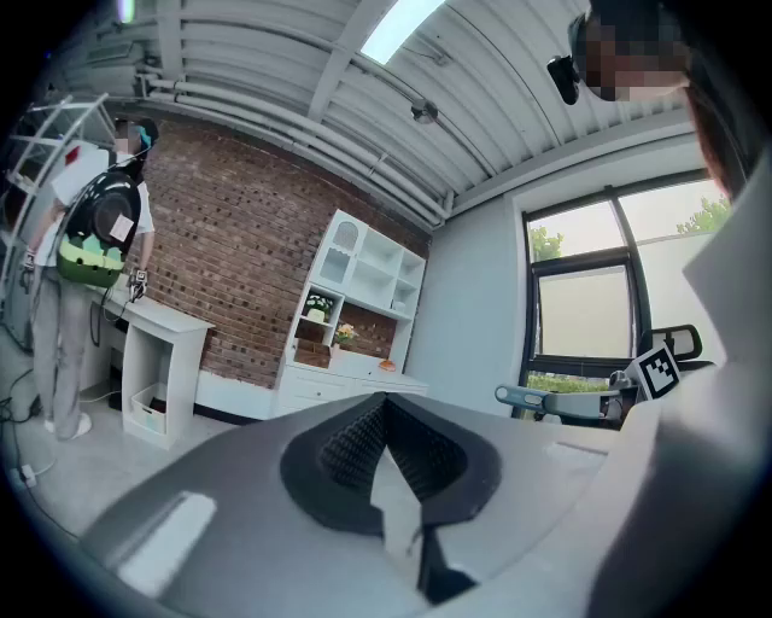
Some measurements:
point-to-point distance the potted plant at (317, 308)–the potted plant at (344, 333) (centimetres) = 28
